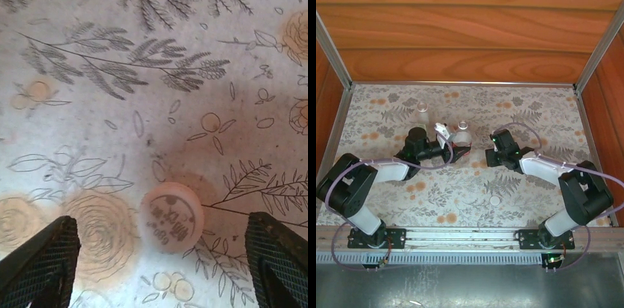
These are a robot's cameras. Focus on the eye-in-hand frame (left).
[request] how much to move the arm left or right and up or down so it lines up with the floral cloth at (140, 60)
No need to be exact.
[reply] Left 10mm / up 37mm
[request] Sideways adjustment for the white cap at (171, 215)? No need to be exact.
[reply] Right 4mm
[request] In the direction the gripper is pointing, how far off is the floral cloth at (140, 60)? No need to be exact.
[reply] Approx. 76mm
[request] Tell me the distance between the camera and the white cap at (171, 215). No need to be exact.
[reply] Approx. 125mm
